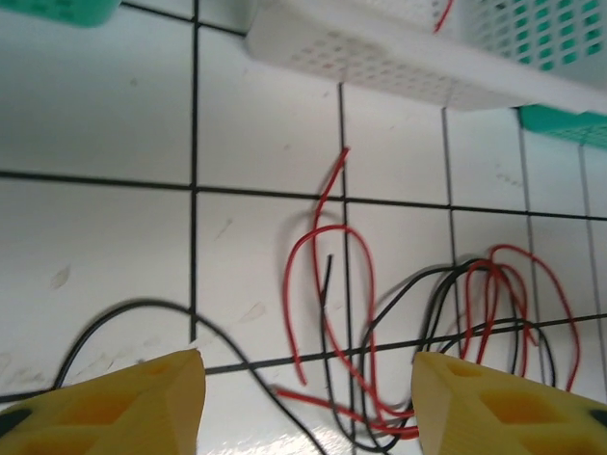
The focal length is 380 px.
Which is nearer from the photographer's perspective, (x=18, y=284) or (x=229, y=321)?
(x=18, y=284)

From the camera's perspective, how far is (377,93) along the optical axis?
0.281 metres

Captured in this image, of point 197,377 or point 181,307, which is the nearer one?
point 197,377

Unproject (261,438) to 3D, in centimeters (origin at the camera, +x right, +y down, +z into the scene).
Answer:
(-2.4, 11.9, 21.3)

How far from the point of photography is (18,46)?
0.182 m

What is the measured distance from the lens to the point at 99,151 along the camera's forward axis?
0.193 metres

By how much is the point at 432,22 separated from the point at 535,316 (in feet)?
0.876

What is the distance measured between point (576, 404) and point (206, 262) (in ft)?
0.582

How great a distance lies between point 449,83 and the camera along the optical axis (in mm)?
238

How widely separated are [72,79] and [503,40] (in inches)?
12.00

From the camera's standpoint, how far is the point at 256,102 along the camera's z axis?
236 mm

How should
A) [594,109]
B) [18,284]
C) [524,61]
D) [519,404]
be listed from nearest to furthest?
1. [519,404]
2. [18,284]
3. [594,109]
4. [524,61]

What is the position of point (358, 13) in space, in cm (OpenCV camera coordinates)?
(2.1, -8.1, 14.4)

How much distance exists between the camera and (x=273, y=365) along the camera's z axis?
0.727ft

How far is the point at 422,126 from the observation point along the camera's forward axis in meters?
0.298

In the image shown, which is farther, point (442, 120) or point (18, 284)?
point (442, 120)

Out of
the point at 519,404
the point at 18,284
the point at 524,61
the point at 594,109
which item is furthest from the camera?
the point at 524,61

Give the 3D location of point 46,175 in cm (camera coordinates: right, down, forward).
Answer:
(-12.4, -2.5, 18.1)

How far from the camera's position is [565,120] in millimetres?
318

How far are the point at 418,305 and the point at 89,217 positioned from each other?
0.218 m

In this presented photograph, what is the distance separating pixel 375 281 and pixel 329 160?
3.47 inches

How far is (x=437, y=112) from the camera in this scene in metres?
0.308

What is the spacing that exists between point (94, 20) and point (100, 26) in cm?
1.4
